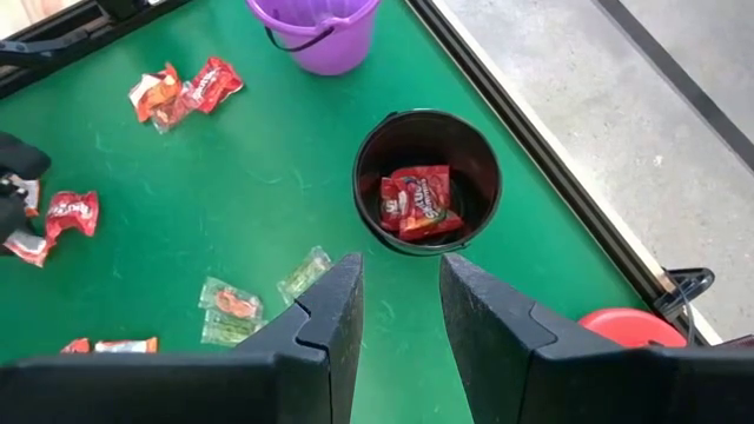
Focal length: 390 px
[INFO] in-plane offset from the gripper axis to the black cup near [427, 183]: 5.2 cm to the right, then 7.9 cm down
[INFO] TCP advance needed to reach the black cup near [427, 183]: 35.4 cm
